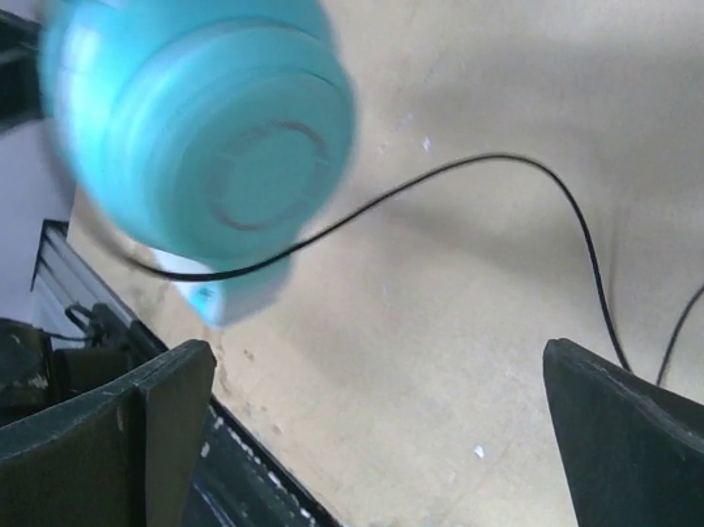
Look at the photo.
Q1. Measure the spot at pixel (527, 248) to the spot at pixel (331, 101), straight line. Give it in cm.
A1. My estimate is 15.2 cm.

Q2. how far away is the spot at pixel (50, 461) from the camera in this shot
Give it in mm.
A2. The camera is 79 mm from the spot at pixel (50, 461).

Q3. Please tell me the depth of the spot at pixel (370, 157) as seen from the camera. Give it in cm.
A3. Around 34.4 cm.

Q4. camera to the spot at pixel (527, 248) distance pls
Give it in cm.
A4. Roughly 26.7 cm from the viewpoint.

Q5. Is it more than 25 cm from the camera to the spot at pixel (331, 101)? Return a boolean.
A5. false

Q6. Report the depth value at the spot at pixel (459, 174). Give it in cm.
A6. The depth is 29.8 cm.

